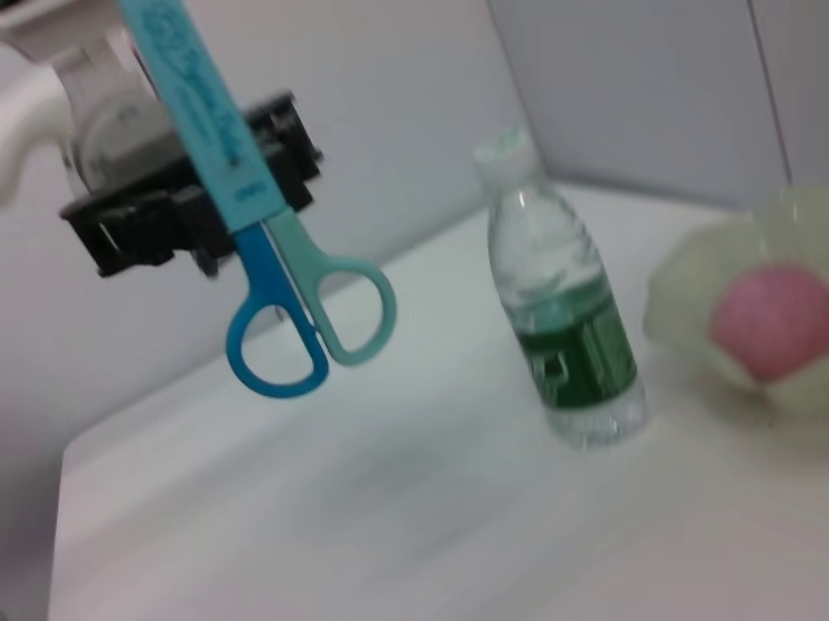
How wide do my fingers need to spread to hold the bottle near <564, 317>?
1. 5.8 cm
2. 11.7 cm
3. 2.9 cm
1. 5.8 cm
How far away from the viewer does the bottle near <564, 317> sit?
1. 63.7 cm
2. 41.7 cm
2. 41.7 cm
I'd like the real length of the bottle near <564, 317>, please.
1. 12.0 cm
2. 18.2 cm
2. 18.2 cm
